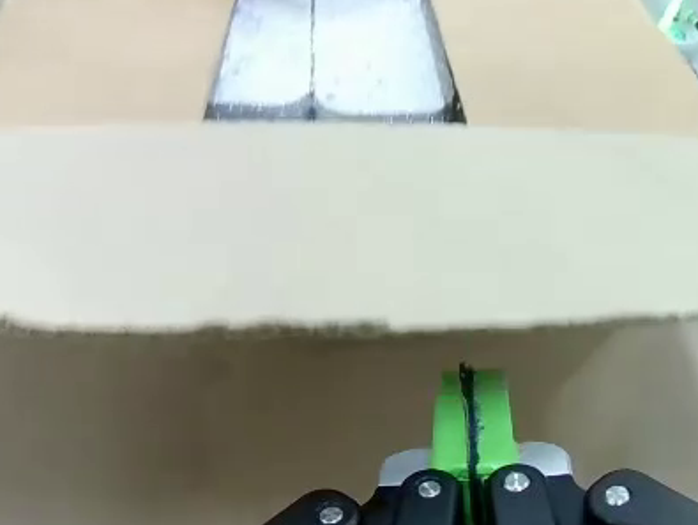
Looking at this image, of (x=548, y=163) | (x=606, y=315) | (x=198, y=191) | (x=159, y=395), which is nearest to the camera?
(x=606, y=315)

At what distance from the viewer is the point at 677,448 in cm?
26.3

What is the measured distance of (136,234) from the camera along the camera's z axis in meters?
0.148

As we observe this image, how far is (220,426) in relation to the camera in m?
0.268

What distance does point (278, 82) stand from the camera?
298 mm

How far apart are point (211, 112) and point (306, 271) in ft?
0.577

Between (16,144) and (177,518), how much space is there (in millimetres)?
156

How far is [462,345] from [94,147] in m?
0.188

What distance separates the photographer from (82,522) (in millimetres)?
236

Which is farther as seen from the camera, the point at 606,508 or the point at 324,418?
the point at 324,418

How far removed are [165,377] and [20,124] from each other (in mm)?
127

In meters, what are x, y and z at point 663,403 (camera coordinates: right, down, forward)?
(0.150, 0.071, 0.278)

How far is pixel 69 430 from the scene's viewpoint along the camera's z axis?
0.261 m

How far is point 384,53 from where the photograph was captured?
1.042ft

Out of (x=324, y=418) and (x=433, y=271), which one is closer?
(x=433, y=271)

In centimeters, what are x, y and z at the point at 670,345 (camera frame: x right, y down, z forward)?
(16.4, 4.5, 29.9)

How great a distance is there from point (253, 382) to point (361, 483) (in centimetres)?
6.6

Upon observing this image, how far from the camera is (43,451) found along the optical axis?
254mm

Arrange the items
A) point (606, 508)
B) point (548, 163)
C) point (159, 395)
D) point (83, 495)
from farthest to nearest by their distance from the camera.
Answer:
point (159, 395), point (83, 495), point (548, 163), point (606, 508)

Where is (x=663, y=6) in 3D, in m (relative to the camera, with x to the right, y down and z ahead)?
(0.402, -0.329, 0.707)

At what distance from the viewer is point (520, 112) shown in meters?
0.247

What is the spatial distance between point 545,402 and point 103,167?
8.35 inches

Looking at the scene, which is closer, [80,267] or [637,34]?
[80,267]
